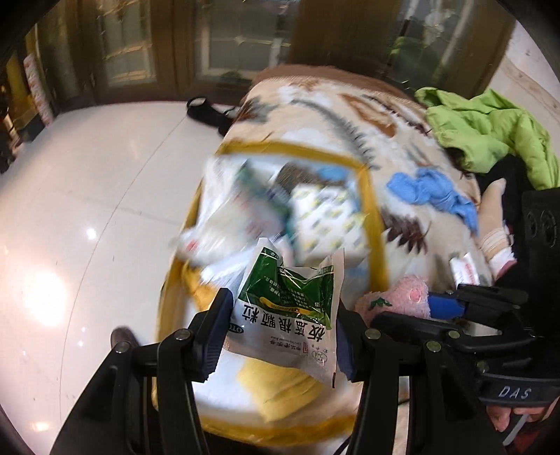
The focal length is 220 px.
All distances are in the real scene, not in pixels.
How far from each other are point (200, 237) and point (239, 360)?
115 mm

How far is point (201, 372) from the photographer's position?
61mm

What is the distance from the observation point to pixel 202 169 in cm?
80.4

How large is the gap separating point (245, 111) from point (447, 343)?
1.410 feet

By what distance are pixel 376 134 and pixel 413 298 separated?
36.0 cm

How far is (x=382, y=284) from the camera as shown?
0.178 meters

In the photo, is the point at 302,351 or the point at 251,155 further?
the point at 251,155

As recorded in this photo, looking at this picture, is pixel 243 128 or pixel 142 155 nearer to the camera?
pixel 243 128

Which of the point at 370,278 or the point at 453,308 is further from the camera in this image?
the point at 370,278

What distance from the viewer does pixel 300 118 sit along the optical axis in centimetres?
34.1

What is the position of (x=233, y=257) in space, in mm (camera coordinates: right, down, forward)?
(-33, 15, 156)

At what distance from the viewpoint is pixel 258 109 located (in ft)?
1.150

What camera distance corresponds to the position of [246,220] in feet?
0.521

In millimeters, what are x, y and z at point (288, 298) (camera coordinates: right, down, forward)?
(5, 30, 101)

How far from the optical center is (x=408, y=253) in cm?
25.3

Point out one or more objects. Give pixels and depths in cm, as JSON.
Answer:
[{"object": "sachet", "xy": [287, 311], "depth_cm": 9.8}, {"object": "yellow-rimmed bin", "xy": [366, 195], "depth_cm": 23.1}]

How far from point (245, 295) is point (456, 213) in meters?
0.427

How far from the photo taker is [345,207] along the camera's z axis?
18.1cm
